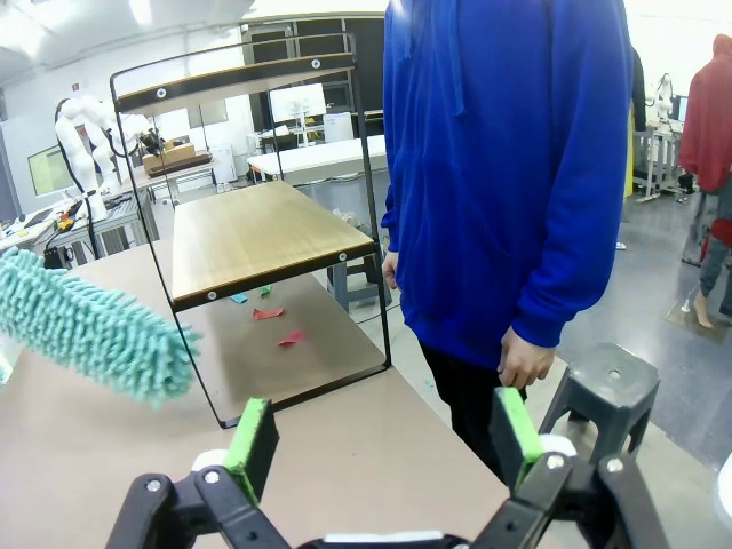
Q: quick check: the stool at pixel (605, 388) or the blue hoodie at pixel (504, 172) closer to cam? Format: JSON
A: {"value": "blue hoodie"}
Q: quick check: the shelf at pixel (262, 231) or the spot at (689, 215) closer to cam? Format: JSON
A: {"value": "shelf at pixel (262, 231)"}
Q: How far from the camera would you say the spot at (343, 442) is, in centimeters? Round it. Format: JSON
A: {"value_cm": 39}
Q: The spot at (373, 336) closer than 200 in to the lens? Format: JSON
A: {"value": true}
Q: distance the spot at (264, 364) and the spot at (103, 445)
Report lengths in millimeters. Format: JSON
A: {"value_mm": 235}
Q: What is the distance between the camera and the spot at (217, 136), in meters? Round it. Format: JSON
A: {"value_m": 6.04}
